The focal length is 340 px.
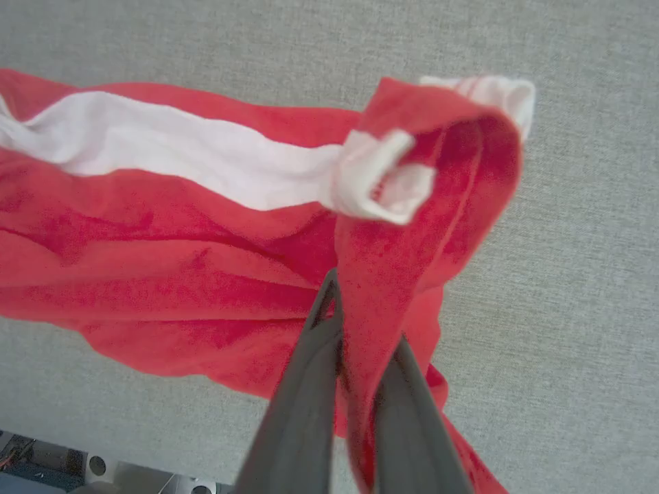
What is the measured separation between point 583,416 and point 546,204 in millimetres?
109

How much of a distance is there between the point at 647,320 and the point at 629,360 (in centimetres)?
2.2

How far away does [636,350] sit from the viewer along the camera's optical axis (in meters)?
0.156

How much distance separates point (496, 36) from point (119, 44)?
17.2 cm

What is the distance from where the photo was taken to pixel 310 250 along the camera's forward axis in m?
0.153

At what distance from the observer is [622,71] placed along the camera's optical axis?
0.472 feet

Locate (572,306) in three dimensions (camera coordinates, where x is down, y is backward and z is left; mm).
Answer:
(28, -156, -116)

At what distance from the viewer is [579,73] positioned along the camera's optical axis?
0.145m

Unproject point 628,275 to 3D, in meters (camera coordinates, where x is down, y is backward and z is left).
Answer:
(0.014, -0.153, -0.142)

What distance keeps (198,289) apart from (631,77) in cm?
21.9

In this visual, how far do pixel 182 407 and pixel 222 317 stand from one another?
0.075 m

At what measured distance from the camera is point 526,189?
15.2 cm

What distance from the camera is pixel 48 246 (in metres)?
0.162

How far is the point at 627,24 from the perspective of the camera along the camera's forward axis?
0.468 ft

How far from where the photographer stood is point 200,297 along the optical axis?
0.156 metres

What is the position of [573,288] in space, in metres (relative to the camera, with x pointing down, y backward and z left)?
(0.020, -0.156, -0.116)

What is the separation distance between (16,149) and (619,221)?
11.24 inches

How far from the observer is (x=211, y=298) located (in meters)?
0.155
